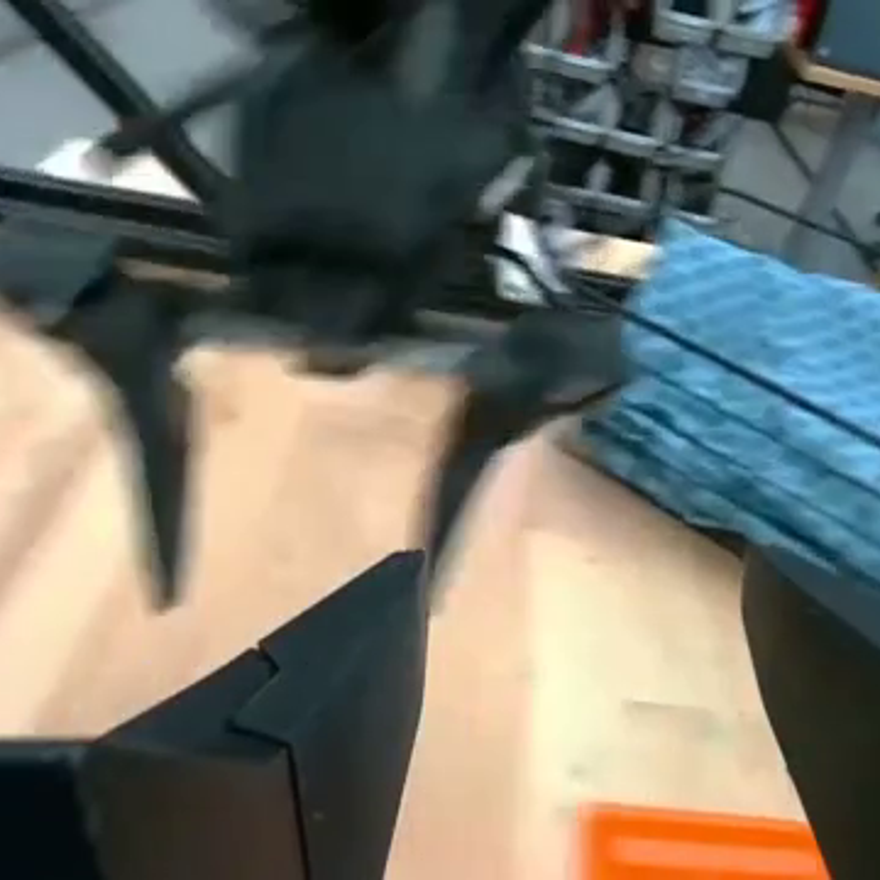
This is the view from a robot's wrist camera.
If a marble started at the orange tray at (641, 844) and rolled straight toward the left edge of the photo, would it cross the photo's centre line? yes
Which half of the frame is the worse place to drop a tool that must not touch the part of the orange tray at (641, 844), right or left? right
